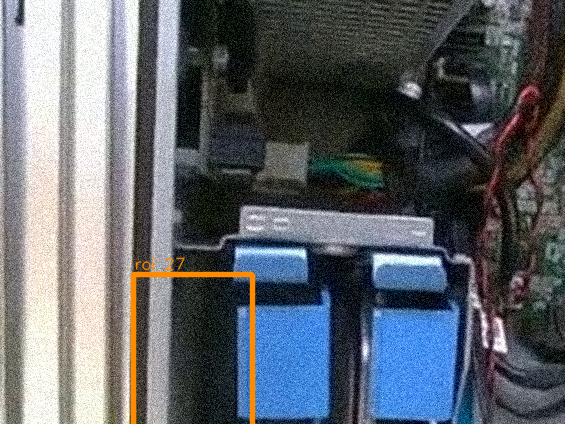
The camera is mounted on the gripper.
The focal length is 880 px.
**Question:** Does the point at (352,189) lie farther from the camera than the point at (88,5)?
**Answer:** nope

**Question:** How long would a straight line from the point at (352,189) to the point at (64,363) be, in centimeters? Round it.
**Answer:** 14 cm

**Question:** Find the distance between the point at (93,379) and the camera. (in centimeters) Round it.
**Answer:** 35 cm

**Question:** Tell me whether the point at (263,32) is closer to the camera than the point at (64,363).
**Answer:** yep

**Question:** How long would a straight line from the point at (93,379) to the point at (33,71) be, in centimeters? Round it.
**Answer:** 12 cm

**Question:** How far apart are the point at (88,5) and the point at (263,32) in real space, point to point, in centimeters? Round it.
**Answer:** 13 cm

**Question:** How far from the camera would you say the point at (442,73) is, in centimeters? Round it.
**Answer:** 33 cm

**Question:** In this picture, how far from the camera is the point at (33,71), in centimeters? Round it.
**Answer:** 35 cm

